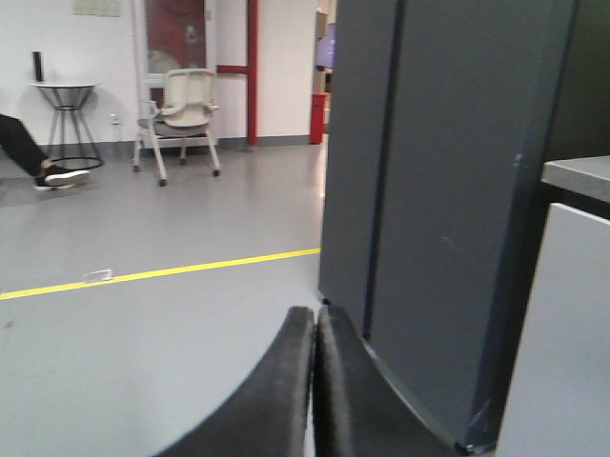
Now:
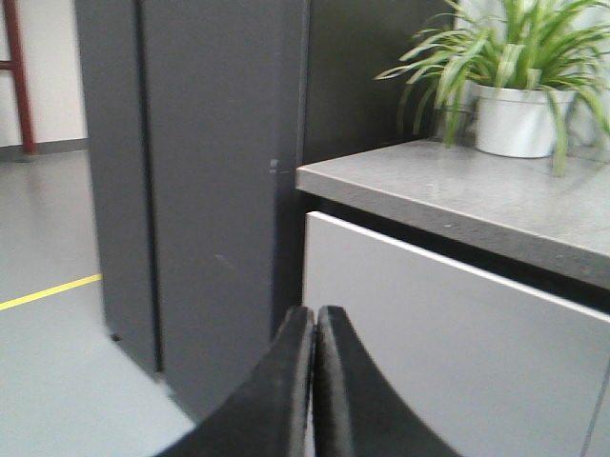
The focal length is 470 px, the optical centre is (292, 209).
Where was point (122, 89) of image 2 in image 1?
[371, 91]
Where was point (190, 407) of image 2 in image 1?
[393, 373]
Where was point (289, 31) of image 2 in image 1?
[552, 42]
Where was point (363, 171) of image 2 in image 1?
out of view
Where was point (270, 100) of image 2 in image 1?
[523, 102]
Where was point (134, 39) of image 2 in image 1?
[391, 49]
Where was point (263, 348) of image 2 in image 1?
[480, 325]
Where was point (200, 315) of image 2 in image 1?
[416, 289]
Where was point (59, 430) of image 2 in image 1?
hidden
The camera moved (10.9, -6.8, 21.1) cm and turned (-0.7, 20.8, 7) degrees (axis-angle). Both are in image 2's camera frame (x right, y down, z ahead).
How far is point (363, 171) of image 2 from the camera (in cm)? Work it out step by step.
Match in image 1: out of view, so can't triangulate
Depth by eye ≈ 80.9 cm
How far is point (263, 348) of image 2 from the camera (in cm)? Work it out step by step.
Match in image 1: (480, 325)
Lens distortion: small
Without the rotation = (480, 325) rotated by (0.7, -20.8, -7) degrees = (311, 298)
Shift in y = 298 − 348 = -50 px
Pixels from centre = 298 − 209 = 89 px
Depth = (focal length × move down − pixels from centre × move ahead) / shift = (470 × (-6.8) − 89 × 21.1) / (-50) = (-3196 − 1877.9) / (-50) = -5073.9 / (-50) = 101.5 cm
